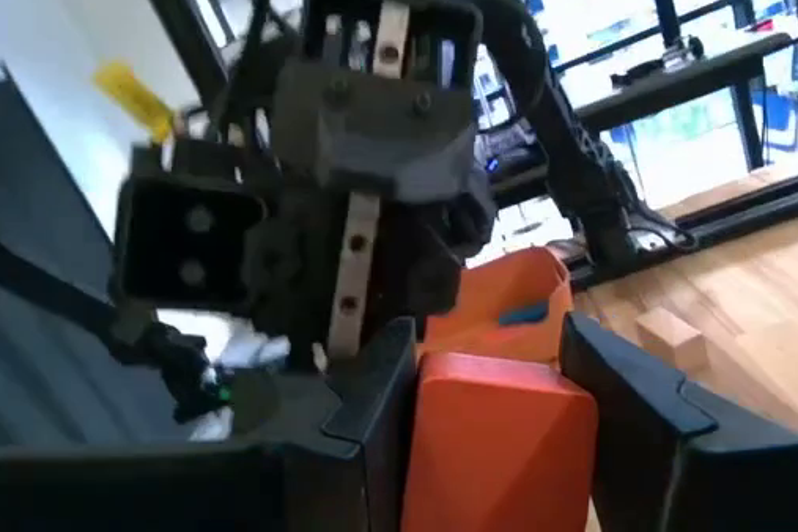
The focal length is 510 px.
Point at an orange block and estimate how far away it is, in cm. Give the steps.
Location: (504, 438)
Opposite edges: (413, 440), (591, 461)
Size in the image = sqrt((591 - 413)^2 + (461 - 440)^2) = 179 px
True size ≈ 2.8 cm
Distance from the camera = focal length * true size / size in the image = 510 * 2.8 / 179 = 8.0 cm
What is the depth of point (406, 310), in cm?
17.0
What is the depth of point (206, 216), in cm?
16.8
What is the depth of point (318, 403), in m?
0.068
